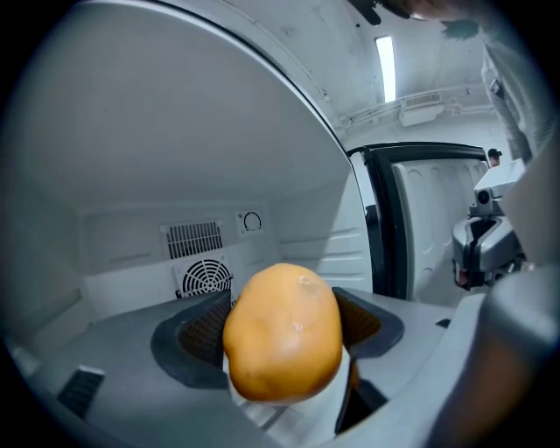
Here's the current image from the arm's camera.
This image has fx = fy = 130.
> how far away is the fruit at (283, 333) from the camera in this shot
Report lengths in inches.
2.0 in
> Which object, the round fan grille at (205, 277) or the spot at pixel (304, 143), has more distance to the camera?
the round fan grille at (205, 277)
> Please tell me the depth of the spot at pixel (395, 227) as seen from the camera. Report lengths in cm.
17.4 cm
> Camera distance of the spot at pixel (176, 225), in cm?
17.5 cm
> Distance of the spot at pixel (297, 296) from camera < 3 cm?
no
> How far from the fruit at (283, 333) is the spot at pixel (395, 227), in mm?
226 mm
